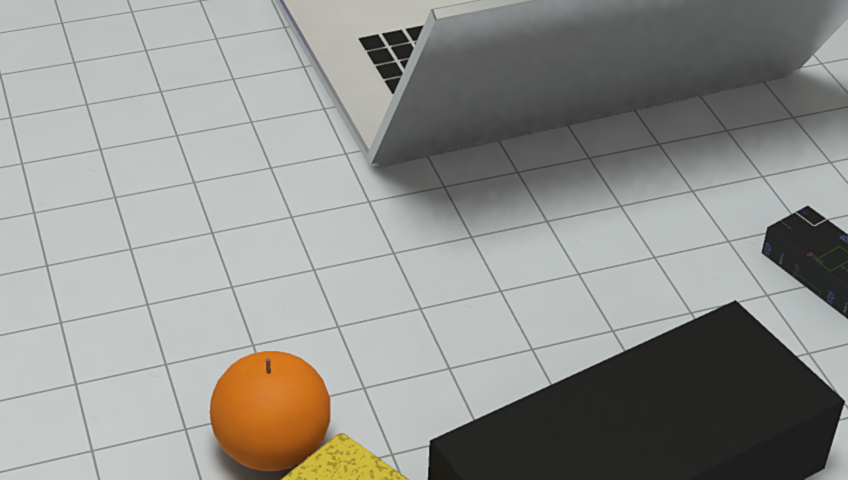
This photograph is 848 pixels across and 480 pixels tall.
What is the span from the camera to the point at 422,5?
48.45 inches

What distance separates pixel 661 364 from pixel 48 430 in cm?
35.2

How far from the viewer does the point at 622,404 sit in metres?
0.863

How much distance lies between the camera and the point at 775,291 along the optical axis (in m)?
1.019

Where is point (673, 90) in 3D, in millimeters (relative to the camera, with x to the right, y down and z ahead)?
(180, -108, 1146)

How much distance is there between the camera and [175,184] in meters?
1.081

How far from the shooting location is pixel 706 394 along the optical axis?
0.870m

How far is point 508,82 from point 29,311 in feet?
1.102

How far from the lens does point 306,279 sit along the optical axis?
1.015 m

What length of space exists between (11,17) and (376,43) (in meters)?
0.285

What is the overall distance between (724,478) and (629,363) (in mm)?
84

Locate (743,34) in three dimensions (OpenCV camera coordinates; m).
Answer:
(0.217, -0.140, 1.080)

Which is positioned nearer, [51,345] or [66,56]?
[51,345]

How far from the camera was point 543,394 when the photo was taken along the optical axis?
0.866 m

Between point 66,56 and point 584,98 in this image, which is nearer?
point 584,98

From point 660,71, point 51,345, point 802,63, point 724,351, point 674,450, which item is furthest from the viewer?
point 802,63

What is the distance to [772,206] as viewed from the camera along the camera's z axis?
108.2 centimetres
